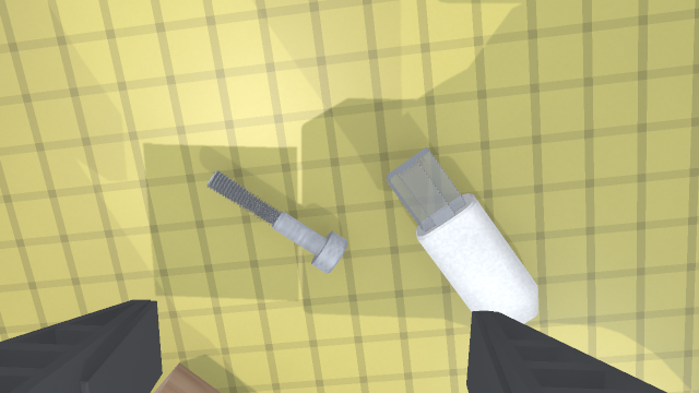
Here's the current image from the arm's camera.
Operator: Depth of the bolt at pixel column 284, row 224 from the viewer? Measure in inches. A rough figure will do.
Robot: 5 inches
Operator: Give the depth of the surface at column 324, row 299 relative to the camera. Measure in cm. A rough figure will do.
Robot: 15 centimetres
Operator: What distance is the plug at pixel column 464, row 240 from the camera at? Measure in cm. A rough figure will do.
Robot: 13 centimetres
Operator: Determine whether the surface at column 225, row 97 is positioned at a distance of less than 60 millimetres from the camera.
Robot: No
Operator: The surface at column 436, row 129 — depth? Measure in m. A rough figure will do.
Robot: 0.13 metres
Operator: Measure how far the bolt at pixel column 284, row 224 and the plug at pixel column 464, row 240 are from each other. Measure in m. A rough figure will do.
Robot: 0.04 metres
